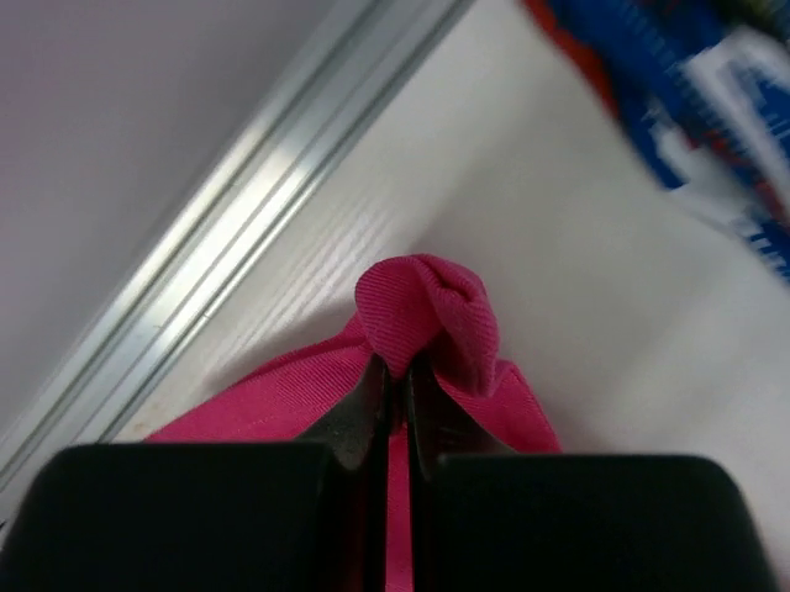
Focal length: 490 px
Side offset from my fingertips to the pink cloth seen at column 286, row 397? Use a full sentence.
Relative to the jaws, the side-to-side position of the pink cloth is 4.8 cm to the left.
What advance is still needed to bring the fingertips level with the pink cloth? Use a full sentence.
Along the tool axis, the pink cloth sits beyond the tool tip by 1.9 cm.
